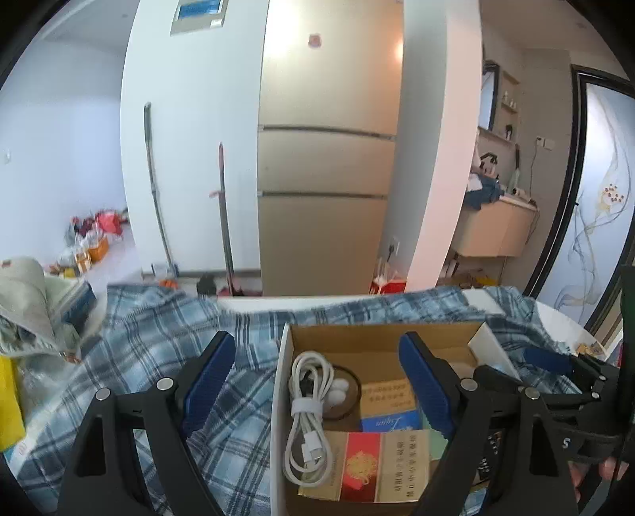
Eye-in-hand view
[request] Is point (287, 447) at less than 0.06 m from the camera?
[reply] no
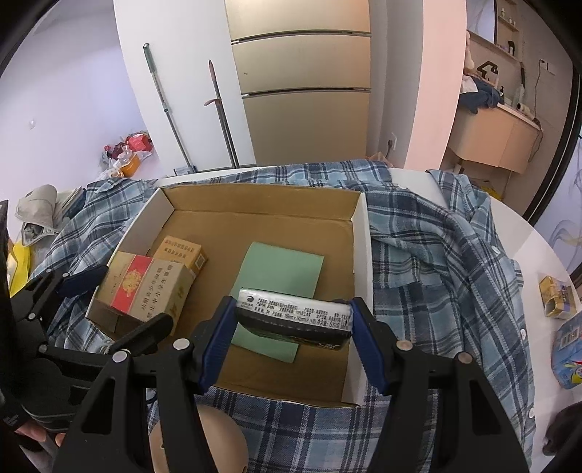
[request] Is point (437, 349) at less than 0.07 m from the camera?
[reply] no
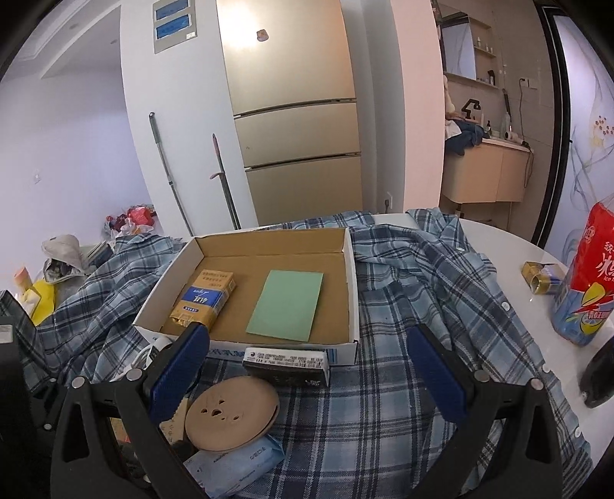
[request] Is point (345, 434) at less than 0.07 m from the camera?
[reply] no
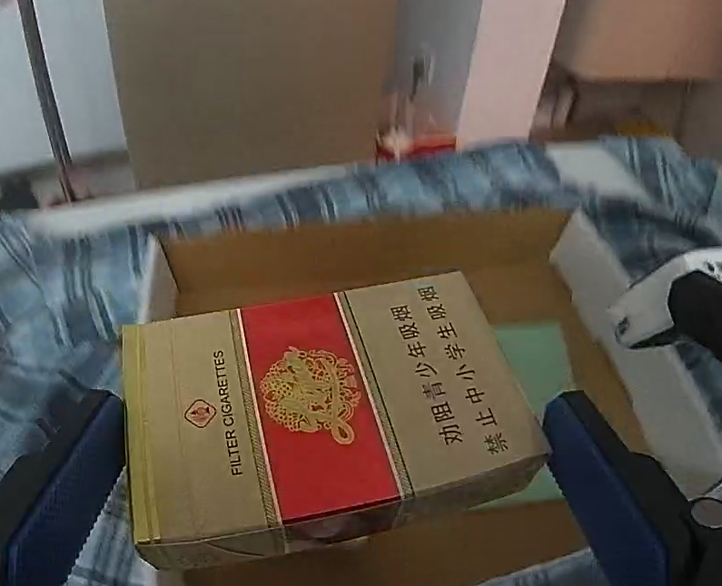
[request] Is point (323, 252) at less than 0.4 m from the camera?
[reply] yes
